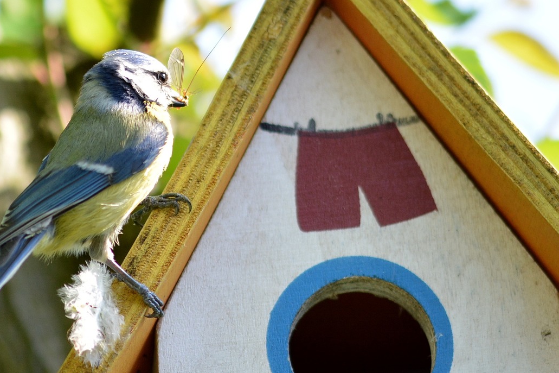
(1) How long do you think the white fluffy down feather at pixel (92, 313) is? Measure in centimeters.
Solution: around 2.5 cm
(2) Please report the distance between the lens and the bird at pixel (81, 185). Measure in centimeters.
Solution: Estimated at 31.1 cm.
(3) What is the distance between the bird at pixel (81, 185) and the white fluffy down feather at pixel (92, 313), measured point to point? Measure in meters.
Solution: It's about 0.061 m.
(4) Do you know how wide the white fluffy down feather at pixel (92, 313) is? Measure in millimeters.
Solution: Just about 13 mm.
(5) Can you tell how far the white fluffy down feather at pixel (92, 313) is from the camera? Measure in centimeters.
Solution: It's about 26.0 cm away.
